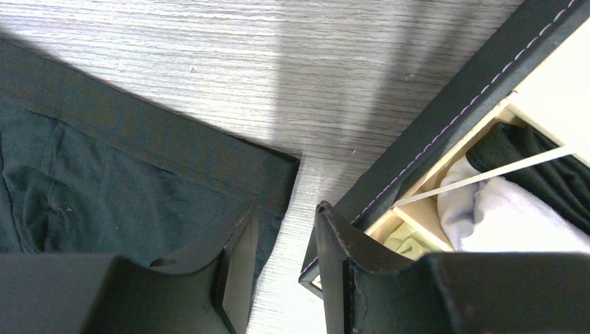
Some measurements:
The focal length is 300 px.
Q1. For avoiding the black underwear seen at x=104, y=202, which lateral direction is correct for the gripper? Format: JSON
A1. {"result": "right"}

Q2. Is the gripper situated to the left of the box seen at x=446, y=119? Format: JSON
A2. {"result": true}

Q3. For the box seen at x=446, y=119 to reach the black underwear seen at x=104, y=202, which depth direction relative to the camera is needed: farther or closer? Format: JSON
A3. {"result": "farther"}

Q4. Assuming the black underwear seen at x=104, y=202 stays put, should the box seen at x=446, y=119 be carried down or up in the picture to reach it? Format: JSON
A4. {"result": "down"}

